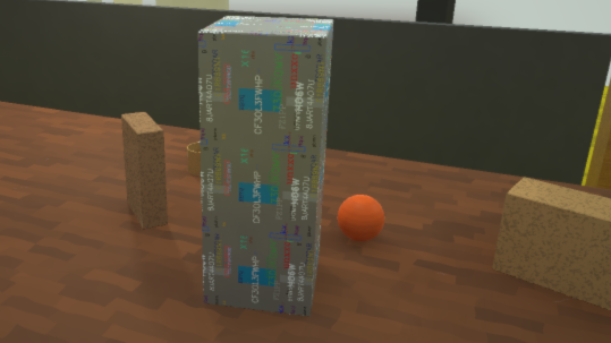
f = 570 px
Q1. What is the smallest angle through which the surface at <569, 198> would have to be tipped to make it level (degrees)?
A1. 0°

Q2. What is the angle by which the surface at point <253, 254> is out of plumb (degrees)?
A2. 0°

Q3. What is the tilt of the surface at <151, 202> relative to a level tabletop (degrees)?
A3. 90°

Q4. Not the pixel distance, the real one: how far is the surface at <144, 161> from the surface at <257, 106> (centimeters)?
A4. 19 centimeters

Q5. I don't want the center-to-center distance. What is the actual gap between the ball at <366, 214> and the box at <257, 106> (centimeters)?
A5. 4 centimeters

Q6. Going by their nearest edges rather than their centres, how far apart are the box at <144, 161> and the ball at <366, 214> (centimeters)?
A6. 16 centimeters

